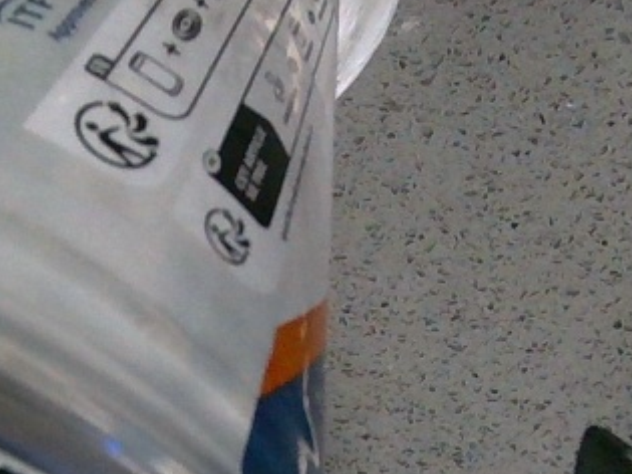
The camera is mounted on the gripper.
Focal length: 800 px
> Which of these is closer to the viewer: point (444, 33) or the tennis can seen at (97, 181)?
tennis can seen at (97, 181)
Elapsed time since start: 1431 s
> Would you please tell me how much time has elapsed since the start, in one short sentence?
The elapsed time is 1431 s.
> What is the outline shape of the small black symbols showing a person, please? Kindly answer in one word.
Round
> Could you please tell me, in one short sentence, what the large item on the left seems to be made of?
It seems to be made of clear plastic.
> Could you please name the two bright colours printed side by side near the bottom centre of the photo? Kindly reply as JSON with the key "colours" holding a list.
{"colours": ["orange", "blue"]}
